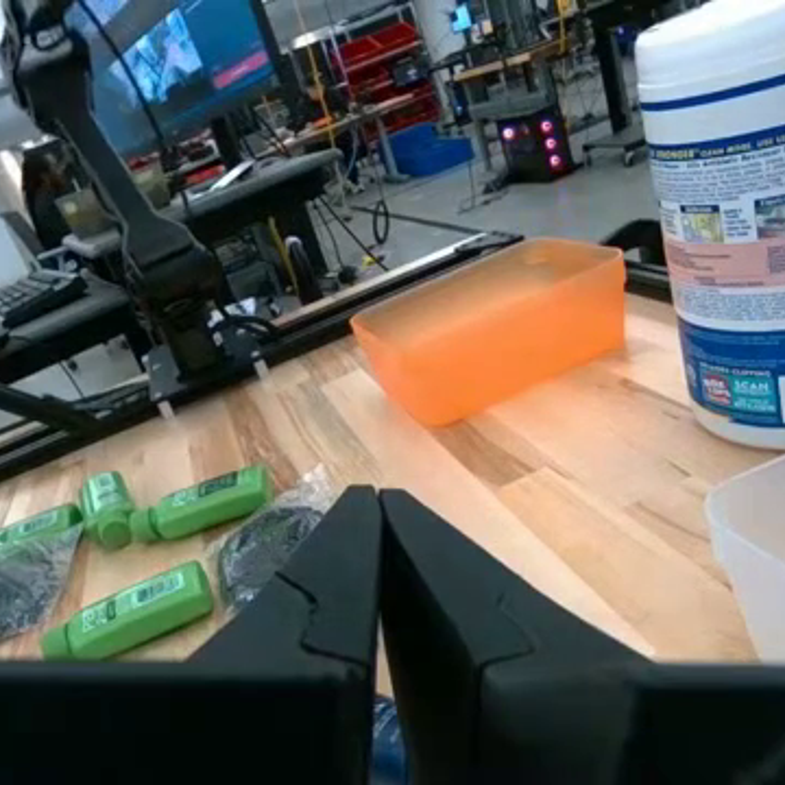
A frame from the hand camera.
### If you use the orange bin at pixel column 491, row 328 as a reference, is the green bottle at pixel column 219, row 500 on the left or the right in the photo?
left

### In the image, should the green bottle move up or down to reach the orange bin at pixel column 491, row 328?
up

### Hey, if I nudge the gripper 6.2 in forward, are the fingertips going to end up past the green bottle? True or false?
false

